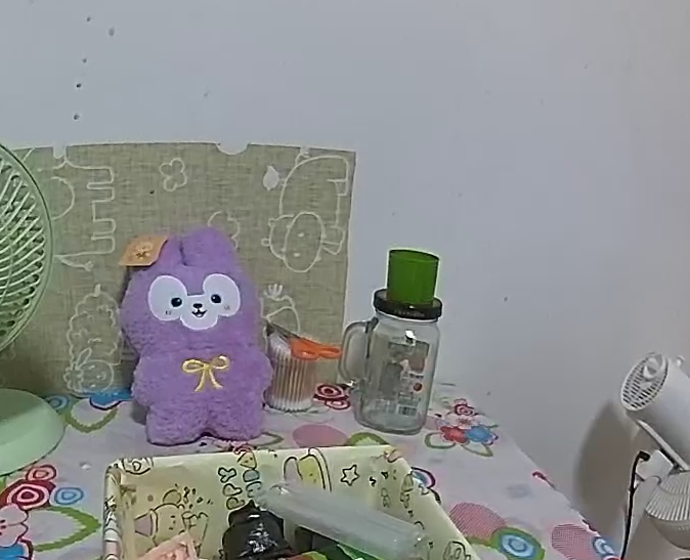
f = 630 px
Q: Quick sanity check: point (395, 152) more than 1000 mm out from the camera?
A: No.
Q: Does the camera see point (287, 523) at a greater distance than the green mat at pixel (271, 218)?
A: No.
Q: Is it the case that point (601, 531) is closer to the camera than point (262, 294)?
A: No.
Q: Check: point (367, 43) nearer than 1200 mm to camera?
A: Yes.
Q: Quick one: depth of point (307, 434)?
A: The depth is 627 mm.
